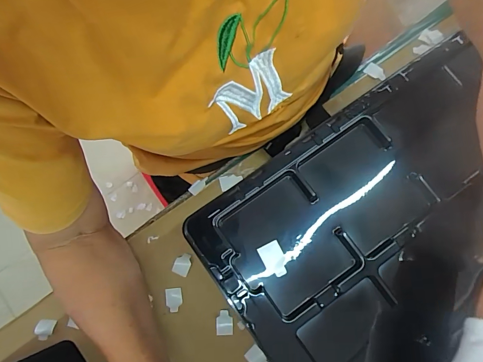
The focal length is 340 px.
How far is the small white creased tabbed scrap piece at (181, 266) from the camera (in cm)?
37.9
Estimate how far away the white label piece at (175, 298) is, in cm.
37.1
